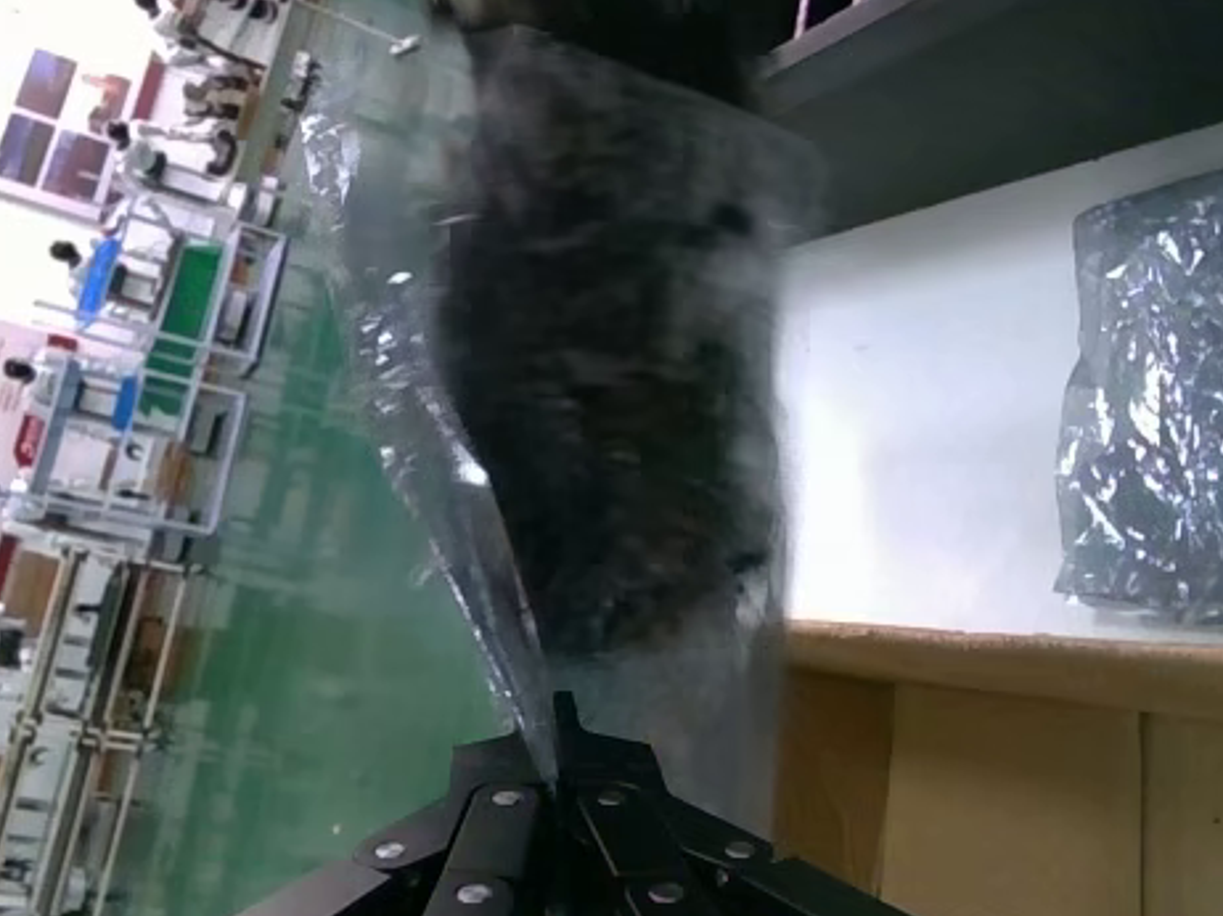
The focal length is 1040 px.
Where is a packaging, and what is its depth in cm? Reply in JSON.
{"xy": [1211, 419], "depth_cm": 37.9}
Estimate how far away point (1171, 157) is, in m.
0.44
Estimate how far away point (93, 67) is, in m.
6.81
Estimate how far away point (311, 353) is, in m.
5.30
